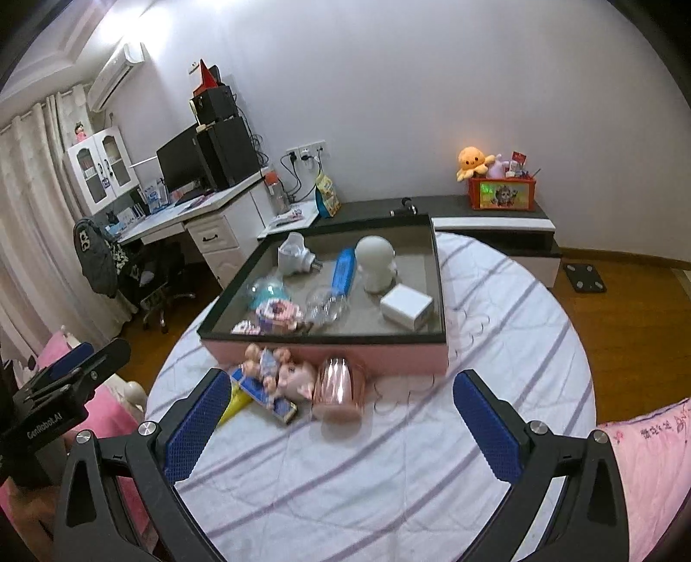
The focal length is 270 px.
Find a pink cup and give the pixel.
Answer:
(339, 389)

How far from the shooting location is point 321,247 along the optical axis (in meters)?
0.448

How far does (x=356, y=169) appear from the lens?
135.9 centimetres

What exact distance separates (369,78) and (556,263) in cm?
126.7

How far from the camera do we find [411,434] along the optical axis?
201 mm

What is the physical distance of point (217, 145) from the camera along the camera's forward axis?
110.5cm

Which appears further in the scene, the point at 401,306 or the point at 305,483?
the point at 401,306

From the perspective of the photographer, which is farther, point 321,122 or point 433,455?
point 321,122

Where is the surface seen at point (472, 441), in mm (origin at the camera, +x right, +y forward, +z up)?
(110, 178, -119)

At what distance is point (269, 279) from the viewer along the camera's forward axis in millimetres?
392

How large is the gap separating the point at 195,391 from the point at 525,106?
1562 mm

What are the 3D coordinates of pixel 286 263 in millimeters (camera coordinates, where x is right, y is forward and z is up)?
(-84, 409, 51)

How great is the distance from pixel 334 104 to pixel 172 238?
1774 mm

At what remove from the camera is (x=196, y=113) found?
1.005 meters

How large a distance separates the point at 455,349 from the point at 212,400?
0.772ft

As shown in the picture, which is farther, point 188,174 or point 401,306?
point 188,174

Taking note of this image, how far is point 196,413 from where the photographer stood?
0.252 ft

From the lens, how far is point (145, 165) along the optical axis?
167.7 centimetres
